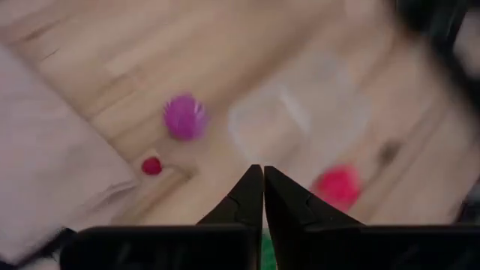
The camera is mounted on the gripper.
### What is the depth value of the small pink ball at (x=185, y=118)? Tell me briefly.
The estimated depth of the small pink ball at (x=185, y=118) from the camera is 29 centimetres.

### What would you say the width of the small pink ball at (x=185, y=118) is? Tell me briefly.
Measured across, the small pink ball at (x=185, y=118) comes to 5 centimetres.

